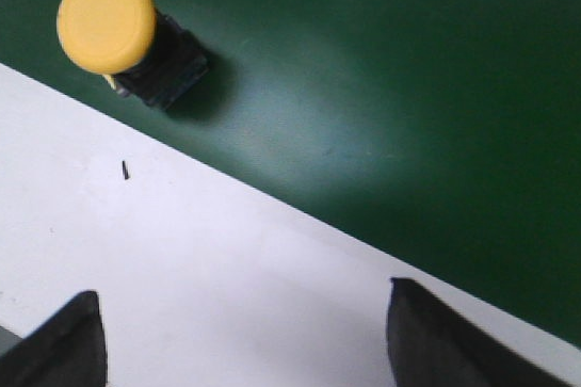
[request] How far off is the yellow button at [108, 14] from the fingertips in each gripper direction?
A: right by 5cm / down by 6cm / forward by 10cm
B: right by 5cm / up by 6cm / forward by 10cm
C: left by 5cm / up by 6cm / forward by 10cm
D: left by 5cm / down by 6cm / forward by 10cm
[reply] C
